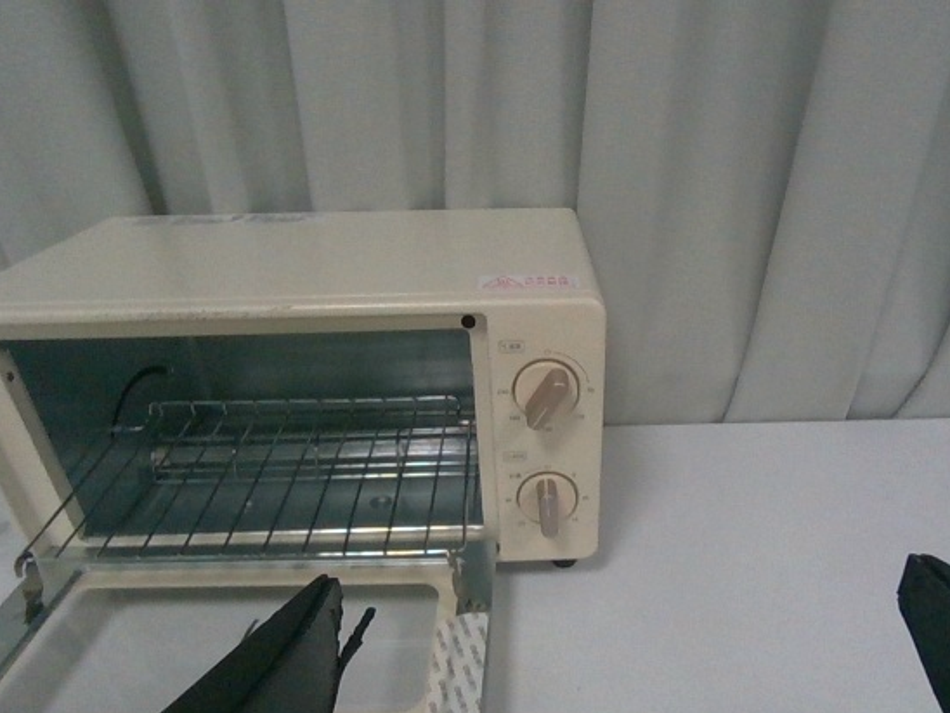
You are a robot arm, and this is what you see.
[INFO] width of the beige knob seen at (546, 389): 1.3 inches
[INFO] nearest pick (the oven seen at (243, 406), the beige knob seen at (546, 389)): The beige knob
[INFO] the oven seen at (243, 406) ↔ the beige knob seen at (546, 389) distance: 10.8 inches
